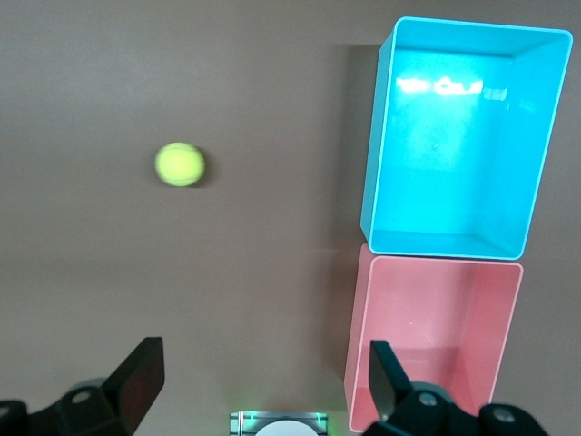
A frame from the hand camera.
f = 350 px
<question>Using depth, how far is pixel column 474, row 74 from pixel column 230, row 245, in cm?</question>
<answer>49.2 cm</answer>
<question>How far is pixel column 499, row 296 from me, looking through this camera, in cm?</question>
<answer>58.5 cm</answer>
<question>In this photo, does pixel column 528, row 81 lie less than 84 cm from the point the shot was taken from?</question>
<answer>yes</answer>
